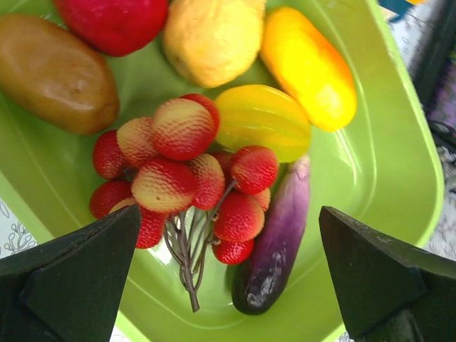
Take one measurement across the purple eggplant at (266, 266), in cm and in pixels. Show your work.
Actual size ≈ 13.1 cm
Endpoints: (243, 312), (309, 182)
Size in pixels = √((309 − 243)² + (312 − 182)²) = 146 px
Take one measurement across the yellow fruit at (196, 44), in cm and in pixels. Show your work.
Actual size ≈ 7.2 cm
Endpoints: (163, 44), (260, 44)
Size in pixels = 260 − 163 = 97 px
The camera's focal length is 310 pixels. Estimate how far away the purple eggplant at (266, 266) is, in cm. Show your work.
Distance = focal length × actual size / size in pixels = 310 × 13.1 / 146 = 27.8 cm
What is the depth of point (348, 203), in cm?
33.0
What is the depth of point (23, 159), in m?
0.194
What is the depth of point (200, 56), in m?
0.214
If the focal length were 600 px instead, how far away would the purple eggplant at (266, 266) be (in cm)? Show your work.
Distance = focal length × actual size / size in pixels = 600 × 13.1 / 146 = 53.8 cm
